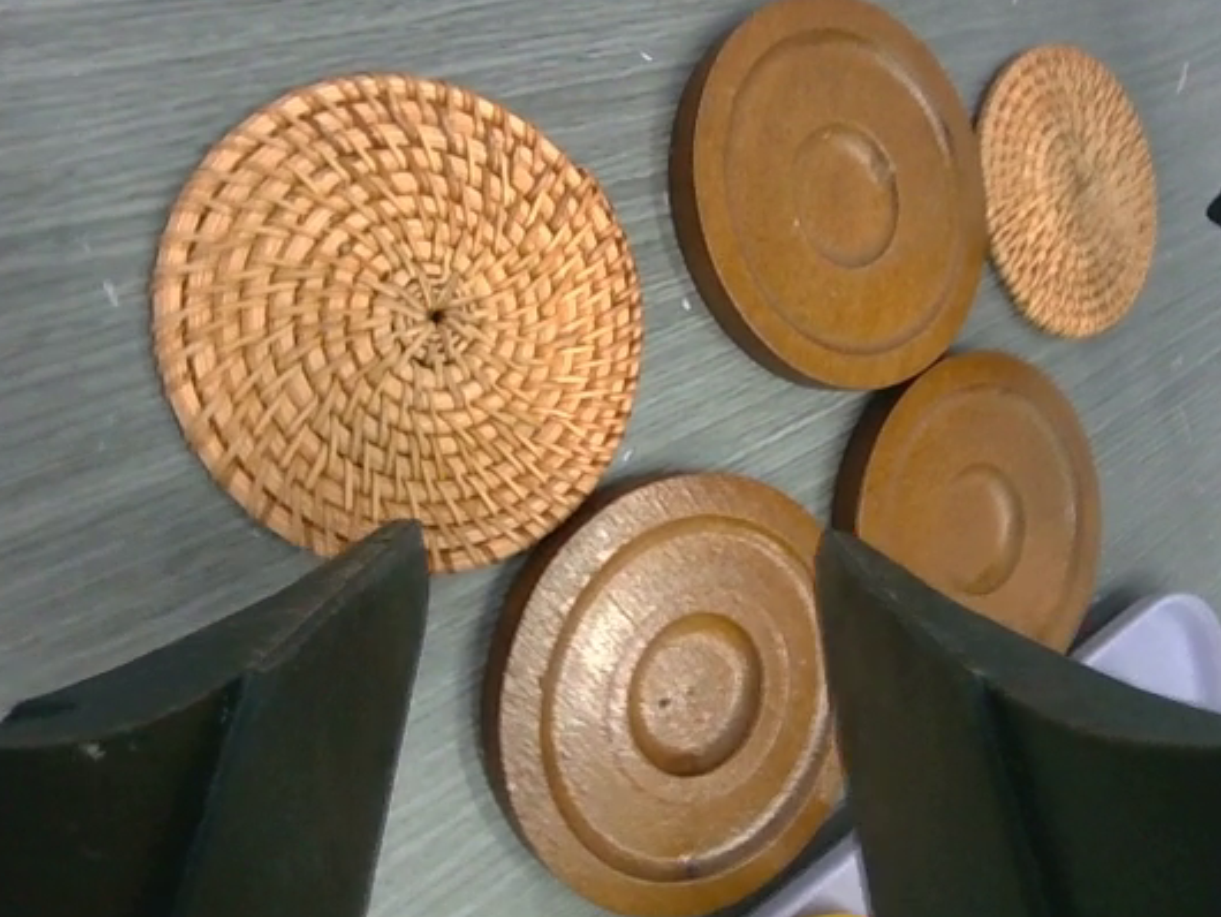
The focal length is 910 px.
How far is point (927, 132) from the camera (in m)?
0.27
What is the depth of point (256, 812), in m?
0.08
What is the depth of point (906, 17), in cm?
27.5
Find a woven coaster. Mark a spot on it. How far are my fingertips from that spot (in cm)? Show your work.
Where the fingertips would meet: pixel (618, 541), depth ≈ 14.9 cm
Woven coaster: pixel (397, 298), depth ≈ 19.0 cm
Ahead = object depth − fingertip depth = 19.0 − 14.9 = 4.1 cm
Right of the fingertips ≈ -4.7 cm
Down from the fingertips ≈ -4.7 cm
Straight-line distance = √(ahead² + right² + down²) = √(4.1² + (-4.7)² + (-4.7)²) = 7.8 cm
